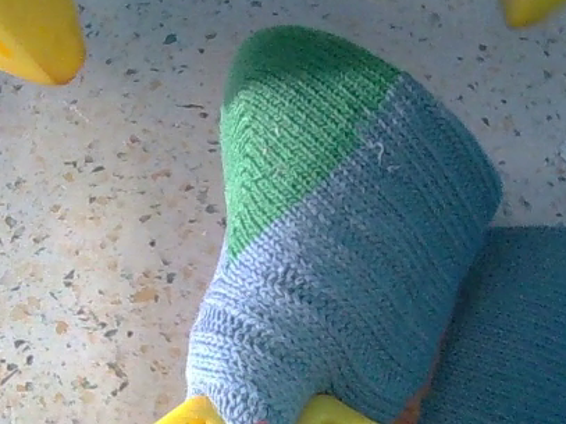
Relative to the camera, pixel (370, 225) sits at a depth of 9.5 centimeters.
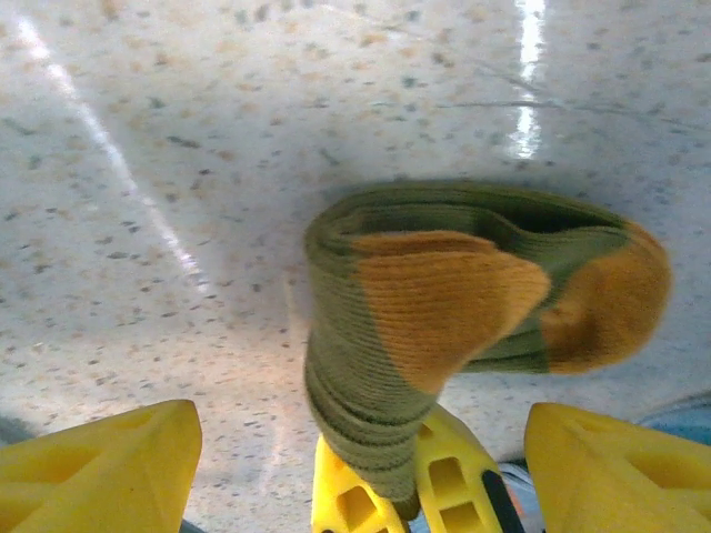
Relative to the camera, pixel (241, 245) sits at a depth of 12.3 centimeters.
